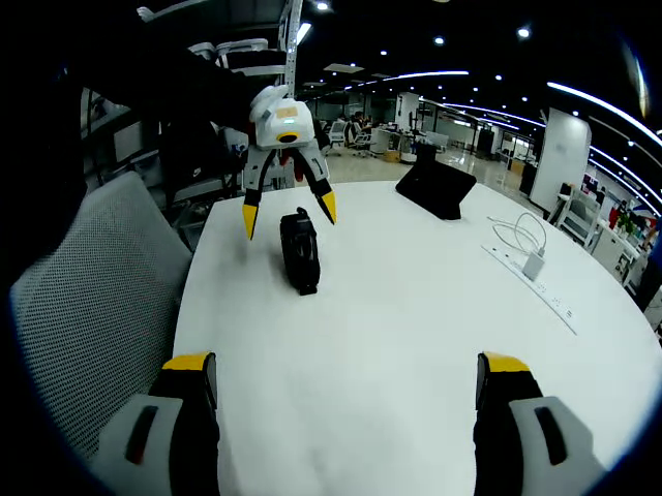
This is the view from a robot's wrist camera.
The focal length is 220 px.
[request] Depth to the spot at pixel column 159, row 272, please. (Unit: millimeters) Digits only.
[reply] 270
[request] Would the spot at pixel column 358, row 208 be farther from the viewpoint than the spot at pixel column 356, row 166?
[reply] No
[request] Would you say the spot at pixel column 263, row 364 is behind the spot at pixel column 437, row 119, depth-wise, from the camera's view?
[reply] No
[request] Does the gap between the lens and the spot at pixel column 287, row 427 exceed 300 mm?
[reply] No
